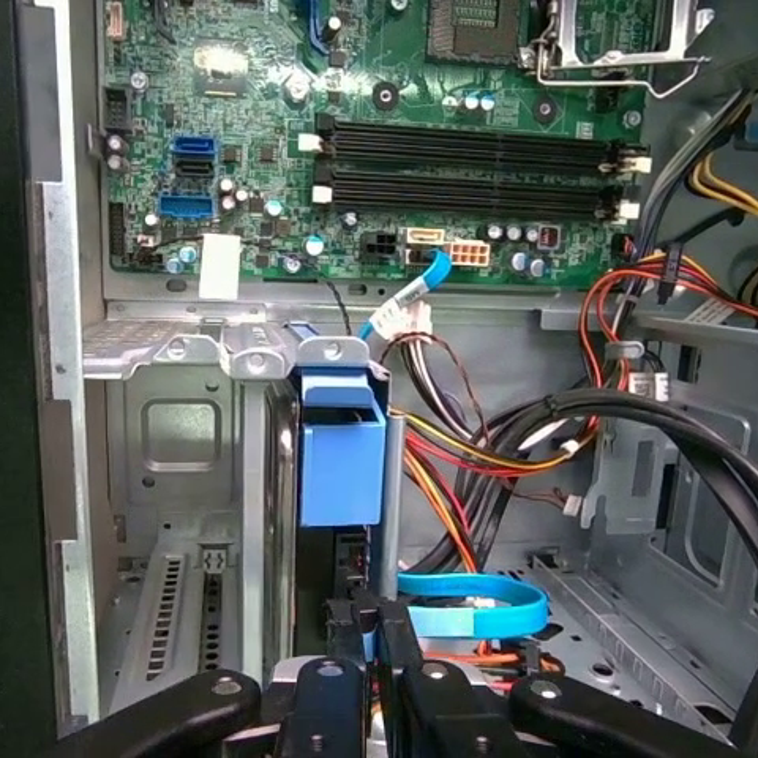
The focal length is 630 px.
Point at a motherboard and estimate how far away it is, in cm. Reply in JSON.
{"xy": [356, 138], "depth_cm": 27.5}
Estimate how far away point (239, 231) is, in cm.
27.9
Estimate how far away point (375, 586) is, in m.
0.18
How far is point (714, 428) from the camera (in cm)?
25.3
